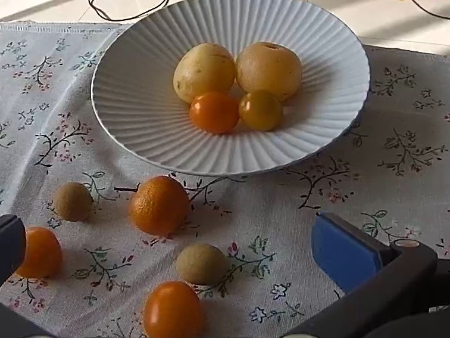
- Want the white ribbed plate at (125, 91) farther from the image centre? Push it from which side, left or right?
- Right.
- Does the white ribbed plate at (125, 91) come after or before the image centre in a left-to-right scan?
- Before.
